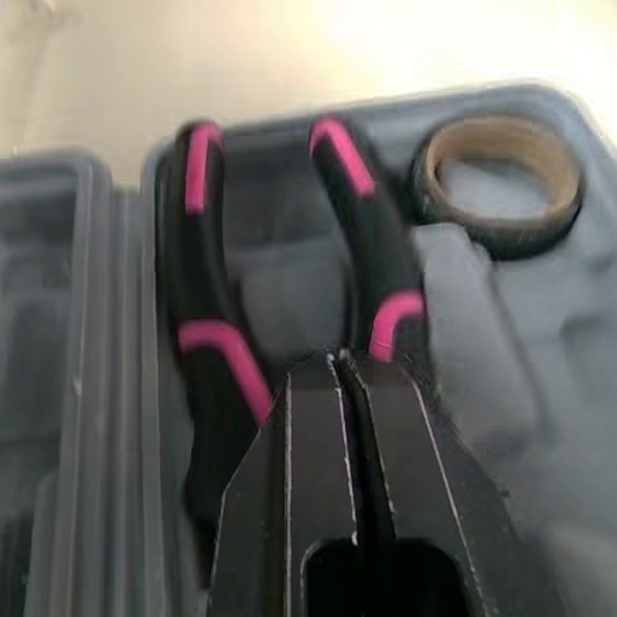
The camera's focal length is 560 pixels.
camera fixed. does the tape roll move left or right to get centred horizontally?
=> left
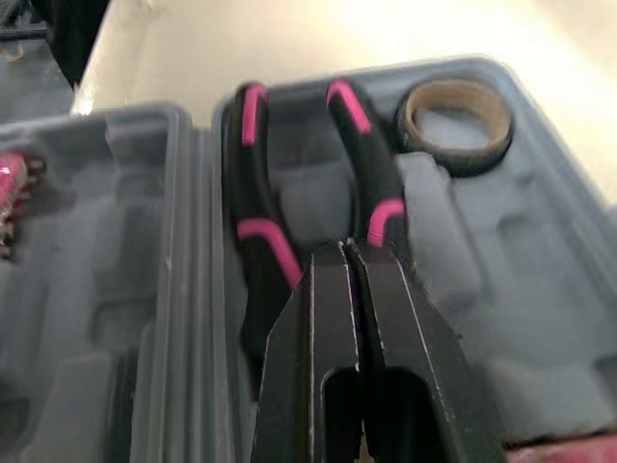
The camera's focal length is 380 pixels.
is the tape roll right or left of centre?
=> right
